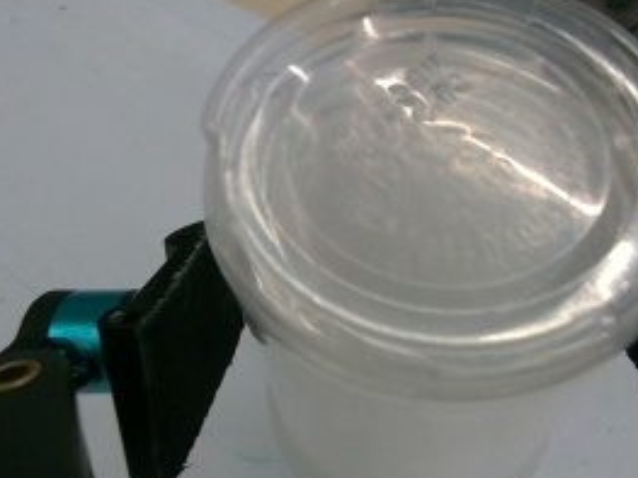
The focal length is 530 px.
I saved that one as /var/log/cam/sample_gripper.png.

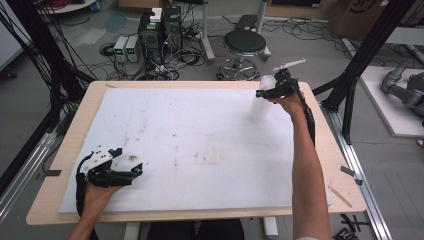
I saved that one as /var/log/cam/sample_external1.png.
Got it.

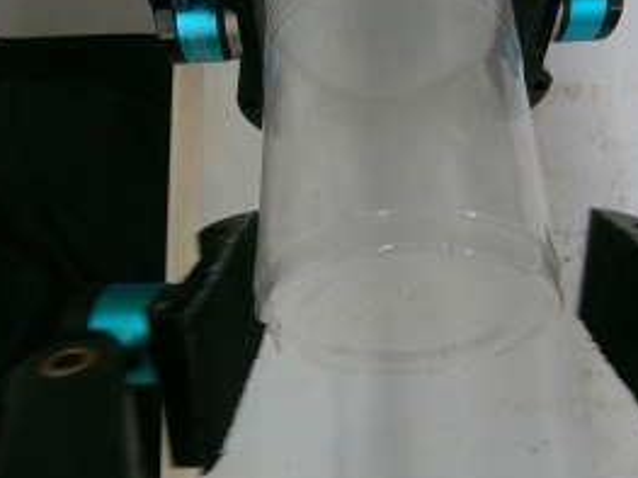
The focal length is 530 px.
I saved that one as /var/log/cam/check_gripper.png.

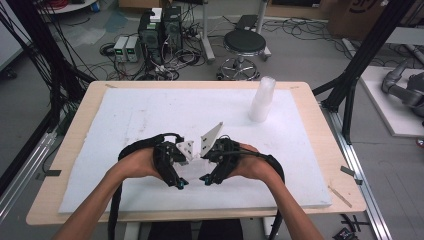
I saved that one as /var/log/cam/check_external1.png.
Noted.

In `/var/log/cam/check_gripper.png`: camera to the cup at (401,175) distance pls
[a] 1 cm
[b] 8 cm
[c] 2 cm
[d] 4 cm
b
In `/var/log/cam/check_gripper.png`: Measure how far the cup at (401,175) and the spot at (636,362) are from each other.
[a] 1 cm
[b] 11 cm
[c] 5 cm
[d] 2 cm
c
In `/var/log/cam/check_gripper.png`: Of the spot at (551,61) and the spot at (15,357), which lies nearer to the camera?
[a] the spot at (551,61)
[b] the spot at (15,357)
a
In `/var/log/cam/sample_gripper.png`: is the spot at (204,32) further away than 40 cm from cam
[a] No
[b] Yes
a
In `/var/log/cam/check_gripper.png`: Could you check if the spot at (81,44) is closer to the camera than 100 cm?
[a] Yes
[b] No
a
